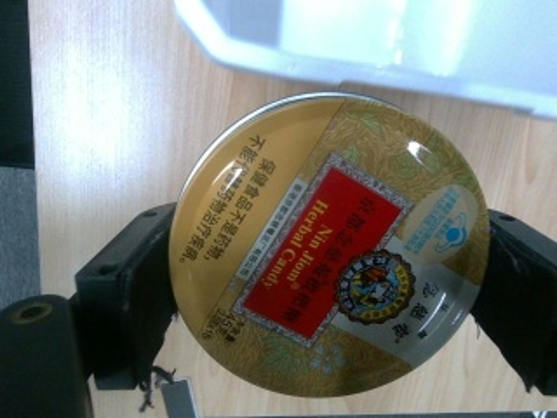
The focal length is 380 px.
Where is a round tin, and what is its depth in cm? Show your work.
Pixel: (331, 229)
Endpoints: (173, 244), (488, 244)
Apparent size = 488 - 173 = 315 px
Real size ~ 5.8 cm
Distance from the camera = focal length * real size / apparent size = 380 * 5.8 / 315 = 7.0 cm
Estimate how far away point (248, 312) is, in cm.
7.1
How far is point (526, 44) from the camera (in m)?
0.254
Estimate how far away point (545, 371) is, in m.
0.067
